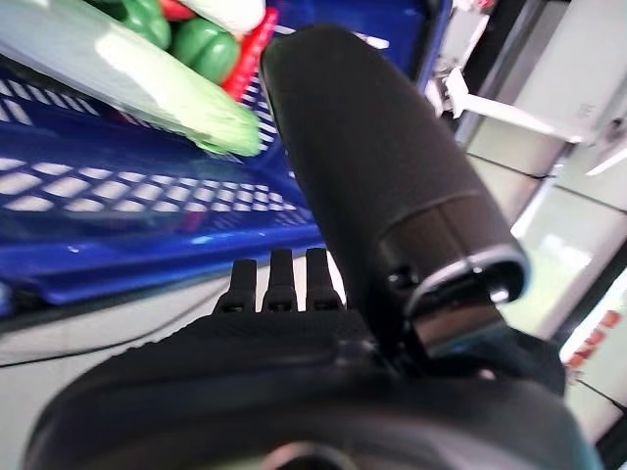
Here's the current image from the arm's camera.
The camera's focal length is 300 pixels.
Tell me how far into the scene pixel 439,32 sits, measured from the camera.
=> Around 207 millimetres.
